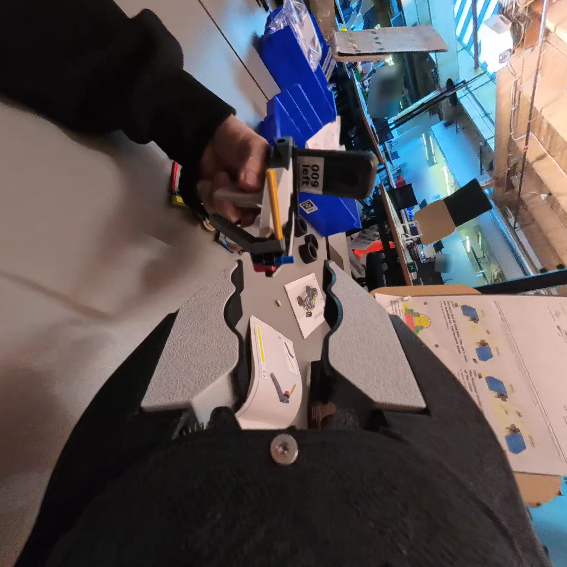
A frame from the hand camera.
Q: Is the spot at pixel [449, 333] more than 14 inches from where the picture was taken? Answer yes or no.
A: yes
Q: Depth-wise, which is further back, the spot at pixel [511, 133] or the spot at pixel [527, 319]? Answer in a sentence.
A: I'd go with the spot at pixel [511, 133].
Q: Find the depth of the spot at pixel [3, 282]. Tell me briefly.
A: Close to 6.1 inches.
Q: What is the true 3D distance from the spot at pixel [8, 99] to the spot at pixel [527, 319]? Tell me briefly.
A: Estimated: 29.2 inches.
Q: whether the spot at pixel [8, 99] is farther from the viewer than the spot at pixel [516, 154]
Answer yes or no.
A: no
